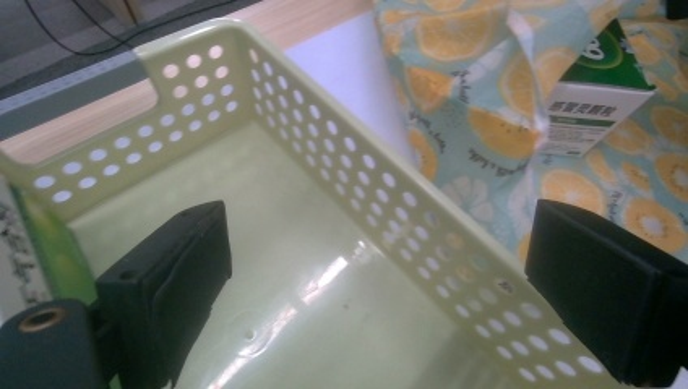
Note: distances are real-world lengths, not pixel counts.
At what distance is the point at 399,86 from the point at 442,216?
12.1cm

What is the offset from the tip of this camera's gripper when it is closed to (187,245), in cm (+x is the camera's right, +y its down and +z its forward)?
(-4.1, 0.3, -4.3)

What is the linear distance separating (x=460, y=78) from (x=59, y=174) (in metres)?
0.238

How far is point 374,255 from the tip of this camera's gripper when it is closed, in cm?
12.7

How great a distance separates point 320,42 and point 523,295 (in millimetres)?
284

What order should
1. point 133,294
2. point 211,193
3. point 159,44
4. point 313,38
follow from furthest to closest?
point 313,38, point 211,193, point 159,44, point 133,294

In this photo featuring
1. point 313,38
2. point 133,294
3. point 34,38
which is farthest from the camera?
point 34,38

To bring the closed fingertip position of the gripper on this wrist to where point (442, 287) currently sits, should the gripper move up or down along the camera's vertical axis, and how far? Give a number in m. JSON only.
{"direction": "down", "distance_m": 0.046}

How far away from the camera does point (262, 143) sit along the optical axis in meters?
0.270

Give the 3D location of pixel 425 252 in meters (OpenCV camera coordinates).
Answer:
(0.046, 0.032, 0.197)

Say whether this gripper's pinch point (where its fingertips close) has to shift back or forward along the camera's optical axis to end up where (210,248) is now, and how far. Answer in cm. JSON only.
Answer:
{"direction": "back", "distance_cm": 3.4}

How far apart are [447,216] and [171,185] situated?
7.41 inches

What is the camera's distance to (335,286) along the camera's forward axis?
0.735 feet

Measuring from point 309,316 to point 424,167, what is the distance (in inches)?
4.81

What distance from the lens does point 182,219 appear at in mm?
80

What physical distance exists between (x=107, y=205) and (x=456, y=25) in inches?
10.38

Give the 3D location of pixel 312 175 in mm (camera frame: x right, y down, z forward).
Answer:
(-23, -14, 255)

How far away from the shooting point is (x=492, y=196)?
0.205 m

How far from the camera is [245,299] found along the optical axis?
0.215 m

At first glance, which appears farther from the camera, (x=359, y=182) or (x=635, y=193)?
(x=635, y=193)

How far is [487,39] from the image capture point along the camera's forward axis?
0.221m

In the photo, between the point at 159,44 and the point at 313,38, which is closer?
the point at 159,44

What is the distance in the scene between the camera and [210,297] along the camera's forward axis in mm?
79

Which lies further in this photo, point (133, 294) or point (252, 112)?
point (252, 112)

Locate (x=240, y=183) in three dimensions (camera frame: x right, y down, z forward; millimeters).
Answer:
(-74, -8, 252)

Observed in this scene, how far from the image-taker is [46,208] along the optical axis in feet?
0.674

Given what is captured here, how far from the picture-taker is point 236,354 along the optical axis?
200 mm
